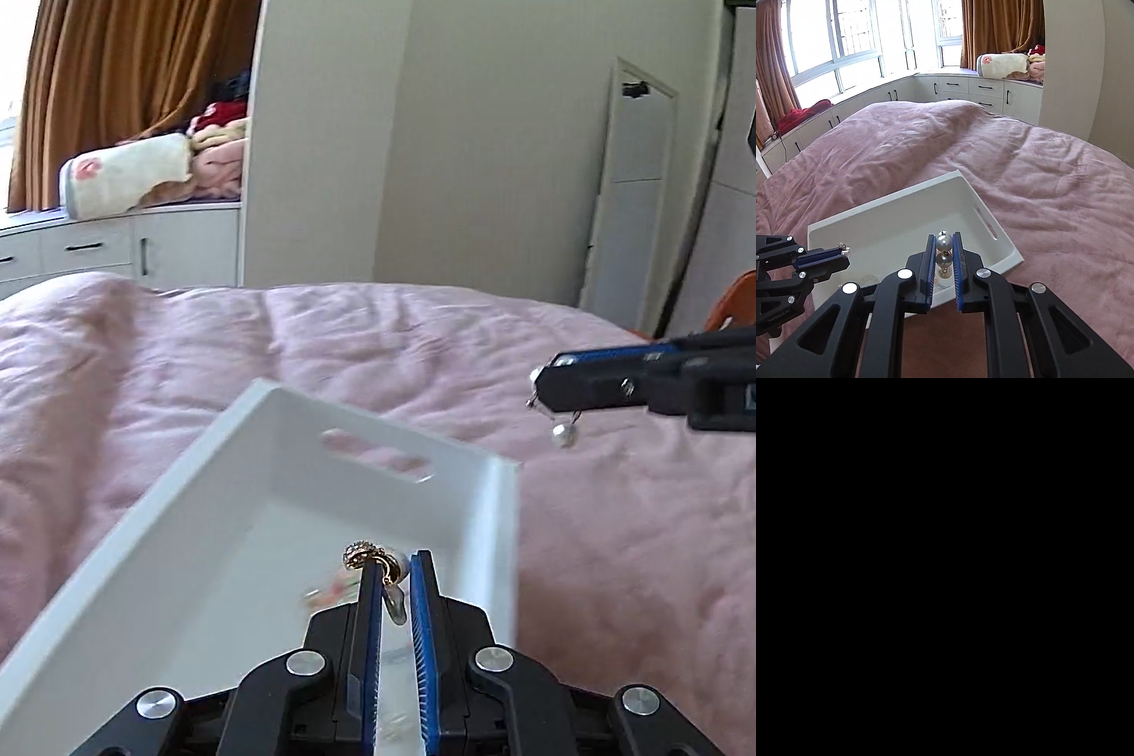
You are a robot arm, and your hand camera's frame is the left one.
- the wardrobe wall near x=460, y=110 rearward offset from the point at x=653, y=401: 116.4 cm
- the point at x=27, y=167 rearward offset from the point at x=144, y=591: 129.7 cm
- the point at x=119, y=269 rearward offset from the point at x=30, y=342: 100.4 cm
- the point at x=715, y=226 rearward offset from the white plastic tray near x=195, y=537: 133.3 cm
